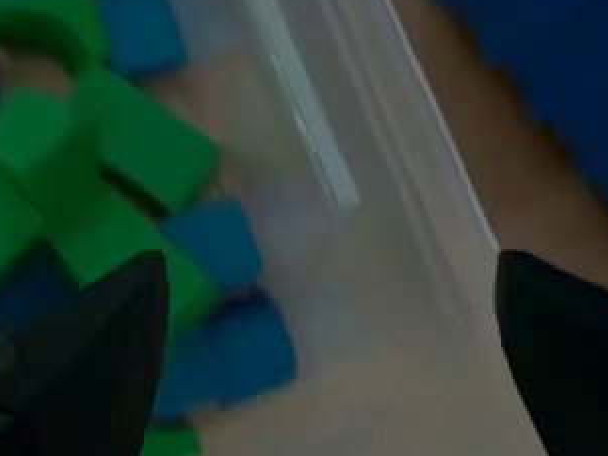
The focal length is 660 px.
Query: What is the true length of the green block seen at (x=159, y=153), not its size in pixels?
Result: Probably 2.3 in.
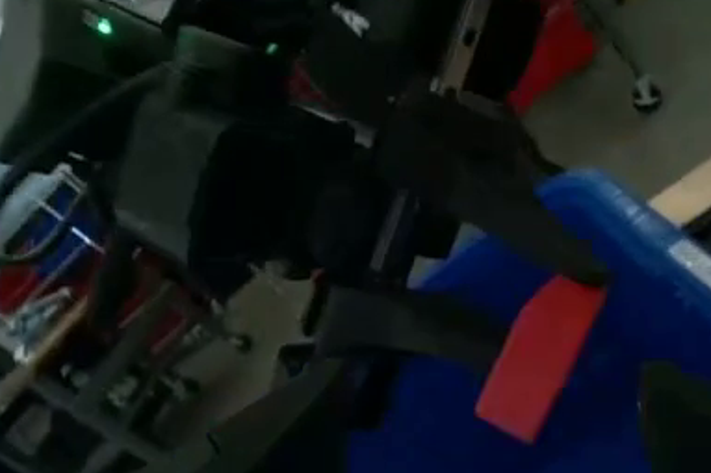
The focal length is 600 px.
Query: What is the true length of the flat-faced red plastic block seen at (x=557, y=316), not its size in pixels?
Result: Probably 1.8 in.
